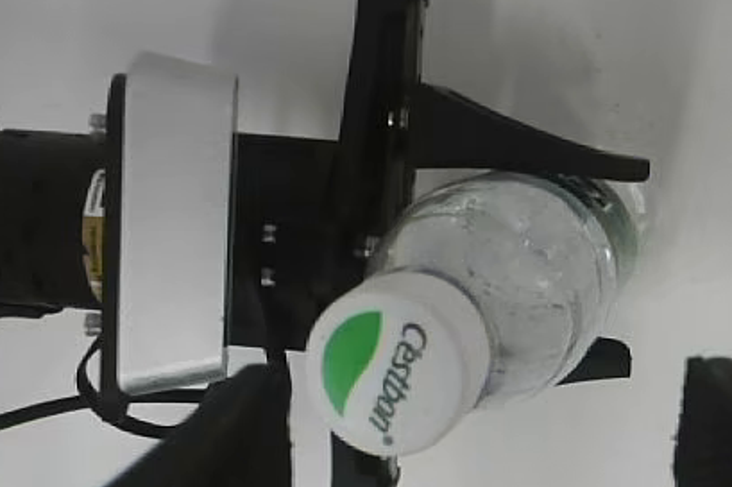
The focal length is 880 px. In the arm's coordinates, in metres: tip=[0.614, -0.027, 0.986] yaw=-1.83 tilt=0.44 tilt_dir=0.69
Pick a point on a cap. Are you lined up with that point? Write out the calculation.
Cap: at (387, 375)
Spot straight below the gripper: (681, 216)
Gap right in the image ≈ -0.023 m
Gap up in the image ≈ 0.000 m
Image right, in the arm's axes = (cos(yaw), sin(yaw)) = (cos(-1.83), sin(-1.83)) = (-0.256, -0.967)
Image up, in the arm's axes = (-sin(yaw), cos(yaw)) = (0.967, -0.256)
Move = gap right * image right + gap up * image up = -0.023 * (-0.256, -0.967) + 0.000 * (0.967, -0.256) = (0.006, 0.022) m
Target = tip + move = (0.614, -0.027) + (0.006, 0.022) = (0.620, -0.005) m
Length of the move = sqrt(0.006^2 + 0.022^2) = 0.023 m
Lined up (within 0.02 m)? 0.023 >= 0.02, so no
